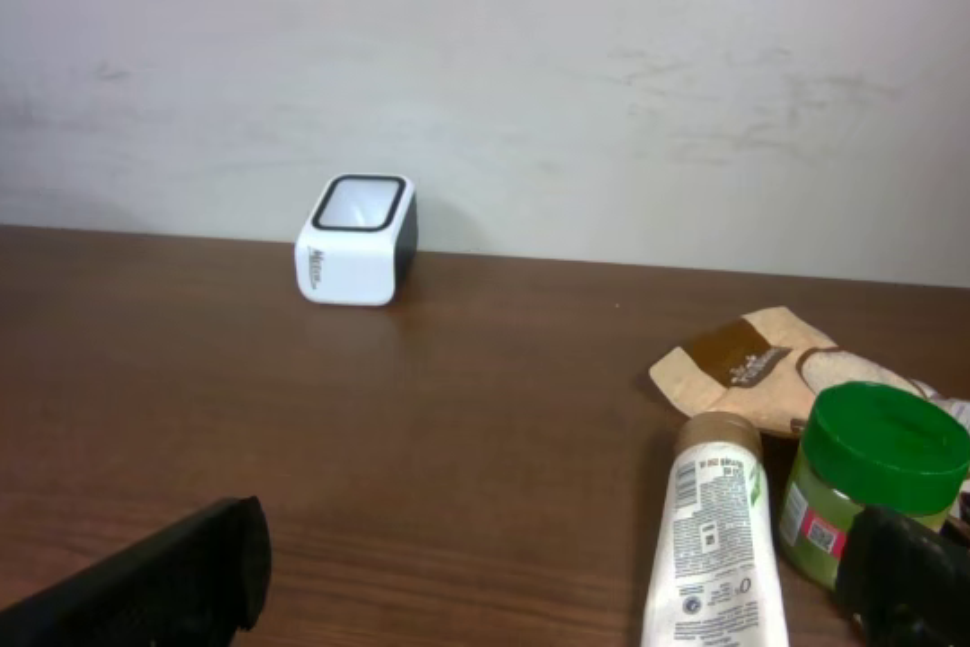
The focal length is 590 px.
| the green-lidded jar side-to-side offset | 14.8cm to the right |
| viewer distance to the green-lidded jar | 25.2cm |
